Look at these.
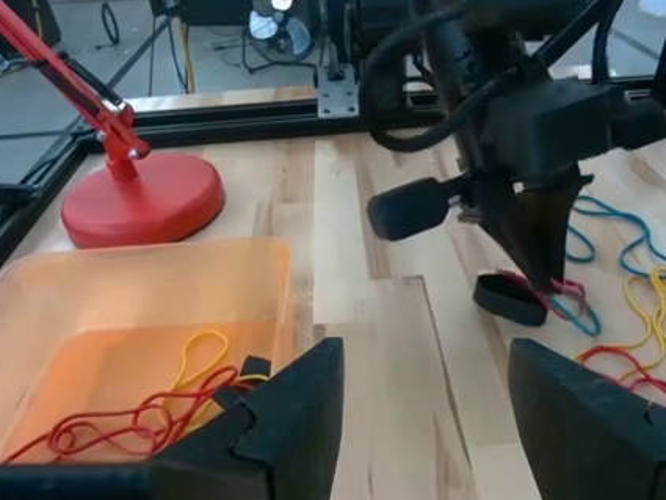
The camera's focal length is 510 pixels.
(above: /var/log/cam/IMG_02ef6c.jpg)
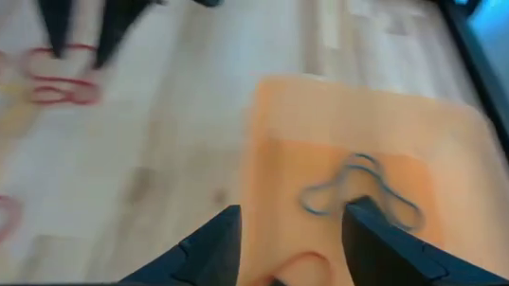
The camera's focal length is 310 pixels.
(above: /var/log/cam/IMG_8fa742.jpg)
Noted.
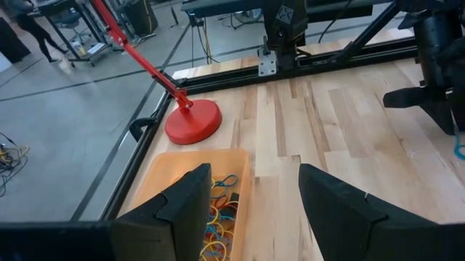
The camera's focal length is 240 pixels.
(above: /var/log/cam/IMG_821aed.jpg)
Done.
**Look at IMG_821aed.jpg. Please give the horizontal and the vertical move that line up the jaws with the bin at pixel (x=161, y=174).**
156 mm to the left, 182 mm down

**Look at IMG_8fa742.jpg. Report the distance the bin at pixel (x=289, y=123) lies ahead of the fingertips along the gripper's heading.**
176 mm

